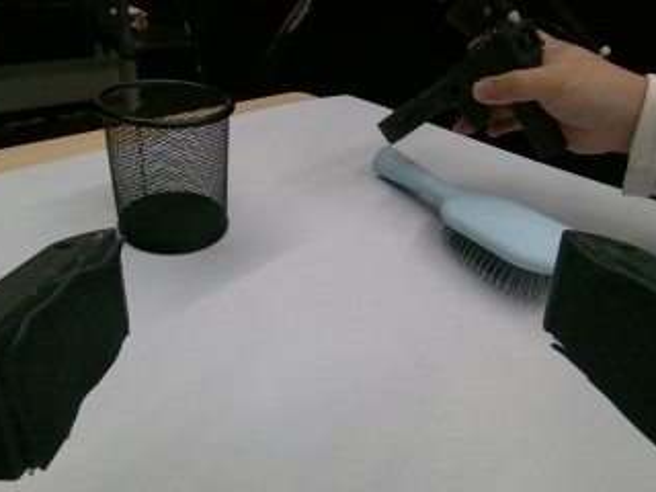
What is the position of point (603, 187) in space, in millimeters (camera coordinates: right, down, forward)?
(319, -68, 529)

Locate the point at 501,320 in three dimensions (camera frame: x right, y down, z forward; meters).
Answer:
(0.117, 0.051, 0.307)

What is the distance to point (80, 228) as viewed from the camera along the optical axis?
1.063 feet

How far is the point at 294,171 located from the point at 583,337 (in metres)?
0.387

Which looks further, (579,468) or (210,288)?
(210,288)

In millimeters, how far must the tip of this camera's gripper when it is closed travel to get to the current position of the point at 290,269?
211

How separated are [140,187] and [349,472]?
209 mm

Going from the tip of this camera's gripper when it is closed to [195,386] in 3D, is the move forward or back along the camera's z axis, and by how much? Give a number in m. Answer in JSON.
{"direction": "forward", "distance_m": 0.115}

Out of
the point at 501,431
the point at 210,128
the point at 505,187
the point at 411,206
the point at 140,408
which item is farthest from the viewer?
the point at 505,187

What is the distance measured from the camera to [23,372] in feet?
0.192

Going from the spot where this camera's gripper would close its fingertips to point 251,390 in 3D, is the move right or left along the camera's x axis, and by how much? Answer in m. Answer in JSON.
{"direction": "left", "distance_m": 0.045}

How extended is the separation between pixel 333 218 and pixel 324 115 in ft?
0.875

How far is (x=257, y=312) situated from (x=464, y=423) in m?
0.133

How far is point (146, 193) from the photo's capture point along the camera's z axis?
0.285 meters

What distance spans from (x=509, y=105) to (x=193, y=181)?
10.21 inches

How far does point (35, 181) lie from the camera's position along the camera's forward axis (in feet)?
1.209

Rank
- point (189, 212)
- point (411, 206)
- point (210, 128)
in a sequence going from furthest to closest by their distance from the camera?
1. point (411, 206)
2. point (189, 212)
3. point (210, 128)

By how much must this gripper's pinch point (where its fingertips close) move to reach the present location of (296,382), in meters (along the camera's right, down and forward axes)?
(-0.022, 0.071, 0.127)

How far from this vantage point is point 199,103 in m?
0.318

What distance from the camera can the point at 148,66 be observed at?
1836 mm

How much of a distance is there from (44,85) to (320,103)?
1.307 meters

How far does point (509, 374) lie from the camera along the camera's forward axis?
26.7 cm

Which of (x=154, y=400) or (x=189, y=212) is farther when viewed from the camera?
(x=189, y=212)

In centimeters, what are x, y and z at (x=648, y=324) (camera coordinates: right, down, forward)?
(5.2, 1.3, 7.4)

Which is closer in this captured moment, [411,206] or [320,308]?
[320,308]

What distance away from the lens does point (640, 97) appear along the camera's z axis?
0.339 meters

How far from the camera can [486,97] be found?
34.3 cm
